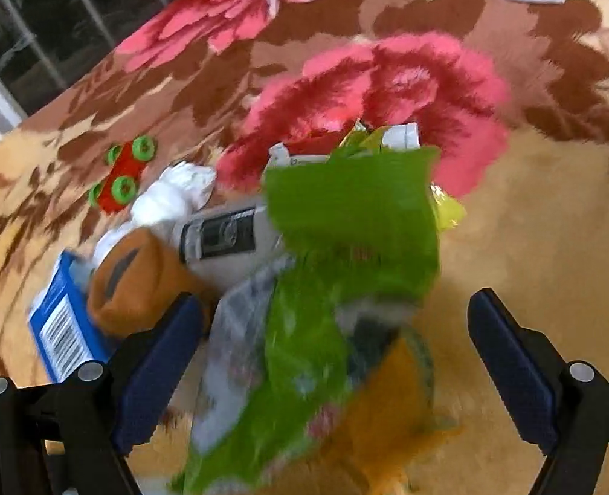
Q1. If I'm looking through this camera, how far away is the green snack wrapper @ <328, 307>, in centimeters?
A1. 9.5 centimeters

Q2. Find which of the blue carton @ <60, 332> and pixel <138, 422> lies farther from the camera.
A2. the blue carton @ <60, 332>

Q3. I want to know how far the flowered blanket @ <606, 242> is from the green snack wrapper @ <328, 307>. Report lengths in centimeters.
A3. 13.3 centimeters

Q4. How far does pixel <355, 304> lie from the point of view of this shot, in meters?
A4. 0.094 meters

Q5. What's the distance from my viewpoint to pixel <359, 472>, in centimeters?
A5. 12.0 centimeters

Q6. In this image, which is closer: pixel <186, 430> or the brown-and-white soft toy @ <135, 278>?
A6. the brown-and-white soft toy @ <135, 278>

